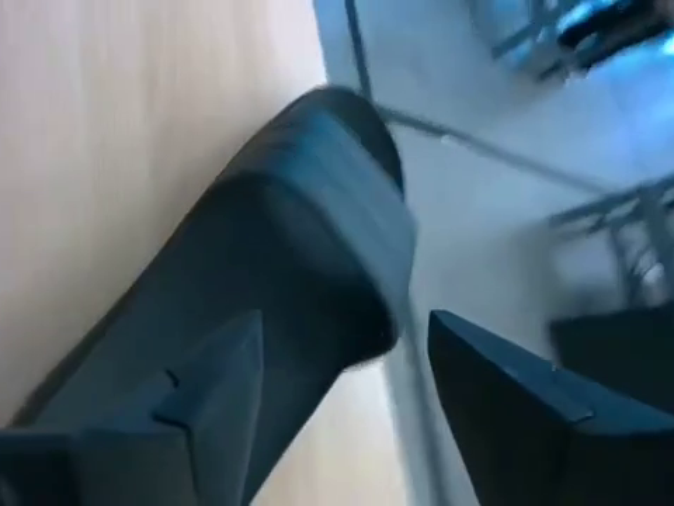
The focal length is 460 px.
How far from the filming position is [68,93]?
331 millimetres

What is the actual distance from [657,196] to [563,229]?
1.814 ft

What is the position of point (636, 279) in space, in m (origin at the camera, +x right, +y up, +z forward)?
(1.584, -0.138, 2.504)

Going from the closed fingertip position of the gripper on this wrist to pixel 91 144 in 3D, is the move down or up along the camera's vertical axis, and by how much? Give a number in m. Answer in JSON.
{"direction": "up", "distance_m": 0.099}

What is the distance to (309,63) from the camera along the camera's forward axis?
301 mm

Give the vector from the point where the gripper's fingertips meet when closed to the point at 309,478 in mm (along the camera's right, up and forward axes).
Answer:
(-20, -105, 142)

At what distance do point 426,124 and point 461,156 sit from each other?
0.256 meters

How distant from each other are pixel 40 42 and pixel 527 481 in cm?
40.5

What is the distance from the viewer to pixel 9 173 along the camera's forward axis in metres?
0.290

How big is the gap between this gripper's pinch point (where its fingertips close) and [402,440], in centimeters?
158.2

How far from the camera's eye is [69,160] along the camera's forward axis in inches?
12.52

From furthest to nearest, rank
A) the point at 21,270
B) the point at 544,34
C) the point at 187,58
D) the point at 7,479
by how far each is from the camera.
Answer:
1. the point at 544,34
2. the point at 187,58
3. the point at 21,270
4. the point at 7,479

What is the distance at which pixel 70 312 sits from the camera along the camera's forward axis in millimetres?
292

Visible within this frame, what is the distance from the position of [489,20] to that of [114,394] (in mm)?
3424

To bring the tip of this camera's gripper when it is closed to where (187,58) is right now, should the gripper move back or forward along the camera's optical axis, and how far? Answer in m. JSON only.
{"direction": "forward", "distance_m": 0.205}

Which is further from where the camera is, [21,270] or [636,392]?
[636,392]

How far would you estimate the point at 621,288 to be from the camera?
9.082ft

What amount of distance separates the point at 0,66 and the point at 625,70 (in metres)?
4.439

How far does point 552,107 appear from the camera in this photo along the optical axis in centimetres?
322.0

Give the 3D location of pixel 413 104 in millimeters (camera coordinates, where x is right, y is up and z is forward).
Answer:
(359, 701, 2201)

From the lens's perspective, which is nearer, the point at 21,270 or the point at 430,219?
the point at 21,270

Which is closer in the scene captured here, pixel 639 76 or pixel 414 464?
pixel 414 464

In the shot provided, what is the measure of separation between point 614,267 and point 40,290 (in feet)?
10.995

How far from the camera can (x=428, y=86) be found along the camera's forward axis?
2338mm

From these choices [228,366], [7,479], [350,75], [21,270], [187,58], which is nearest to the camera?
[7,479]

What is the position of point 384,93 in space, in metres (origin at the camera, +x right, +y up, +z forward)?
(0.209, 0.716, 2.083)

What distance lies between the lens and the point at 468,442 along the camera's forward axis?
0.090 metres
